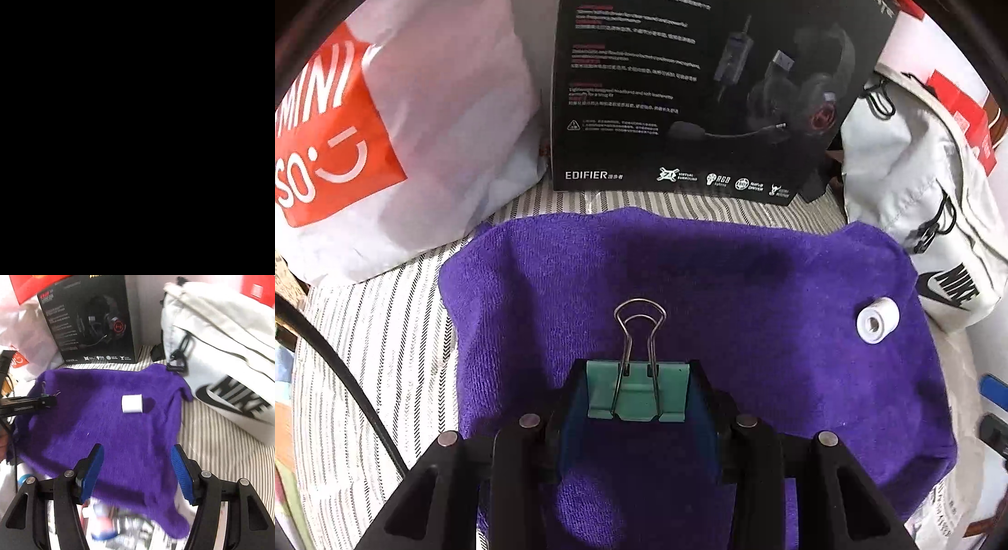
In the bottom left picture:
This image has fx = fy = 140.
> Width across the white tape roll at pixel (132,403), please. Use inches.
about 1.4 inches
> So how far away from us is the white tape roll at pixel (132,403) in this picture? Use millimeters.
about 214 millimeters
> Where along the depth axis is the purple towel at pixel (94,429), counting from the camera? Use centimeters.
about 22.2 centimeters
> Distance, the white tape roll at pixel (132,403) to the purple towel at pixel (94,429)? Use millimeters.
about 76 millimeters
